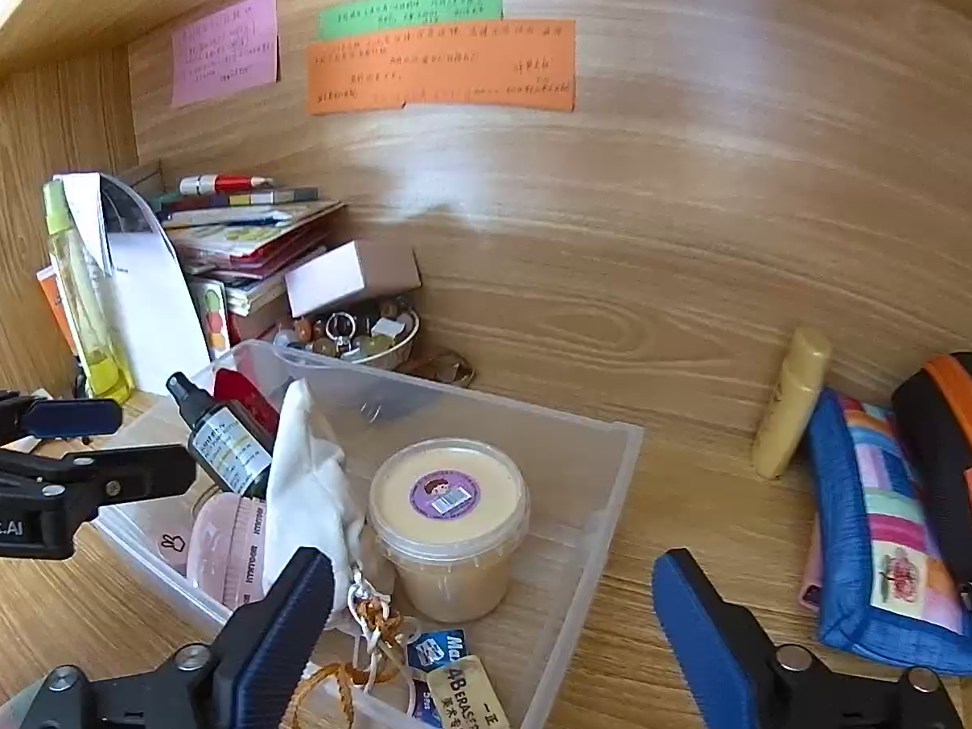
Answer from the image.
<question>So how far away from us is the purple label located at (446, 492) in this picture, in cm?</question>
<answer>21 cm.</answer>
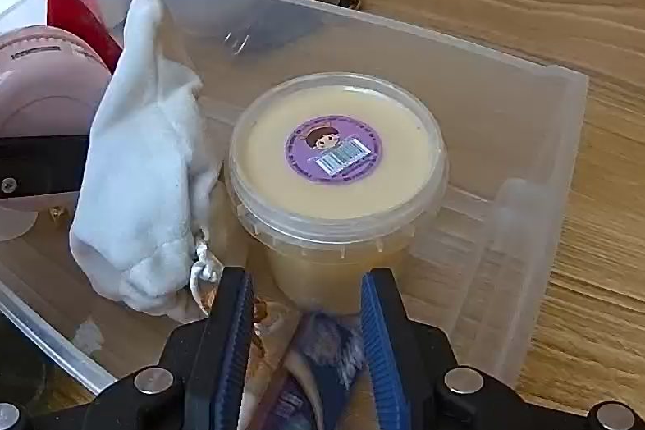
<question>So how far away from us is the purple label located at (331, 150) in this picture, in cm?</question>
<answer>15 cm.</answer>
